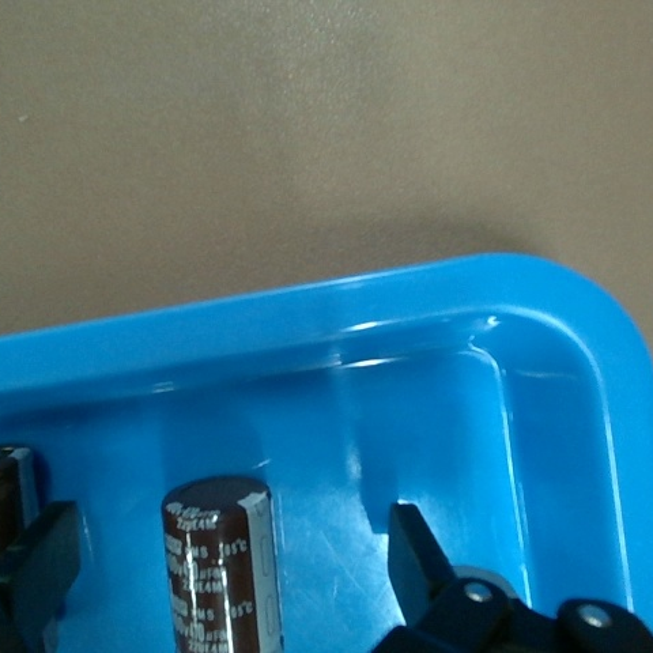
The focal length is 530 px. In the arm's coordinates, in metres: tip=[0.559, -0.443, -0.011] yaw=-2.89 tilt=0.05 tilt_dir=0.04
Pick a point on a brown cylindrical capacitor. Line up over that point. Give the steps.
Brown cylindrical capacitor: at (215, 517)
Going straight down, the gripper lands at: (233, 531)
Gap right in the picture ~ 0.000 m
Gap up in the picture ~ 0.019 m
Picture right, in the arm's axes = (cos(yaw), sin(yaw)) = (cos(-2.89), sin(-2.89)) = (-0.969, -0.249)
Picture up, in the arm's axes = (-sin(yaw), cos(yaw)) = (0.249, -0.969)
Move = gap right * picture right + gap up * picture up = 0.000 * (-0.969, -0.249) + 0.019 * (0.249, -0.969) = (0.005, -0.018) m
New position = tip + move = (0.559, -0.443) + (0.005, -0.018) = (0.564, -0.461) m
Distance to move = sqrt(0.005**2 + (-0.018)**2) = 0.019 m
Lined up before the move (within 0.02 m)? 0.019 < 0.02, so yes
